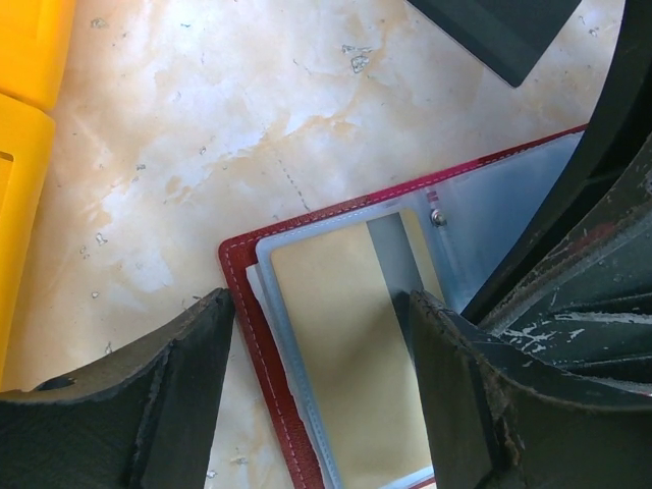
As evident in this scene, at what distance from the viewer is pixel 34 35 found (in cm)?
12.0

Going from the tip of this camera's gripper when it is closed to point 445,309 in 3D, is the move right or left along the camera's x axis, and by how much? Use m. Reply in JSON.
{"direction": "right", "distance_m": 0.036}

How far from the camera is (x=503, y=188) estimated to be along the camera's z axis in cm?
16.5

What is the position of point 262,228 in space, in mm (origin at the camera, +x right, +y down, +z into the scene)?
(-23, -6, 157)

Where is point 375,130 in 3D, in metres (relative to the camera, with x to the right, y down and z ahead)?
(0.019, -0.043, 0.167)

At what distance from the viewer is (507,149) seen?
0.173 metres

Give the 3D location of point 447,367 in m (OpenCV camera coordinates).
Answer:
(0.029, 0.029, 0.105)

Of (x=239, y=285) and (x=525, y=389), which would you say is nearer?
(x=525, y=389)

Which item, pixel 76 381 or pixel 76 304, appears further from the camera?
pixel 76 304

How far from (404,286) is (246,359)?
0.199 ft

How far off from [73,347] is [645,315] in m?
0.166

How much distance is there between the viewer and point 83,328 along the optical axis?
0.146 m

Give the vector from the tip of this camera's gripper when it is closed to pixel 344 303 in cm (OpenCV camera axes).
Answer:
(0.8, 0.1, 0.0)

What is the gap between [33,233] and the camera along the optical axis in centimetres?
14.7

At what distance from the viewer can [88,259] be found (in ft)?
0.487

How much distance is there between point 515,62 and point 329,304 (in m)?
0.123

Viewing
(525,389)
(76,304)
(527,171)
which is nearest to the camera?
(525,389)

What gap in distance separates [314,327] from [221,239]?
4.5 centimetres

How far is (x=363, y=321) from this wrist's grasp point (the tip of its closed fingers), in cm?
1.6

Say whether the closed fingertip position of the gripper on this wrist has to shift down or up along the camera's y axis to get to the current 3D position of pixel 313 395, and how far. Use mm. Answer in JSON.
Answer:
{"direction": "down", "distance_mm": 31}

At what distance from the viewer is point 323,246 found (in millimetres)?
150

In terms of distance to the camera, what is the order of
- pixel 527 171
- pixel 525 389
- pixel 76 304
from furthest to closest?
1. pixel 527 171
2. pixel 76 304
3. pixel 525 389

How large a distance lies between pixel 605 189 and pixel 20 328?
0.180 m

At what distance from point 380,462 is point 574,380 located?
88 millimetres

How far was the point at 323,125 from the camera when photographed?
16.4 cm

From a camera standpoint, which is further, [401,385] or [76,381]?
[401,385]

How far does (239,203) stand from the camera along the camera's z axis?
157mm
